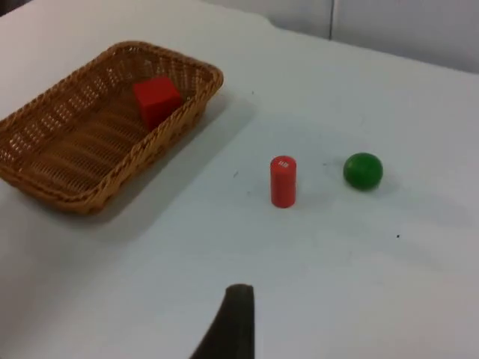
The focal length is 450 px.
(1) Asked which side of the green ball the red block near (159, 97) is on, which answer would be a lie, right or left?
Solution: Right.
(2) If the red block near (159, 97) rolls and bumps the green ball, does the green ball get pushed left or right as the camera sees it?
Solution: Right.
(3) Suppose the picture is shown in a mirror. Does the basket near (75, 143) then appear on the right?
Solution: Yes.
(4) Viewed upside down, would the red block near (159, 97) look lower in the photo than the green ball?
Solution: Yes.
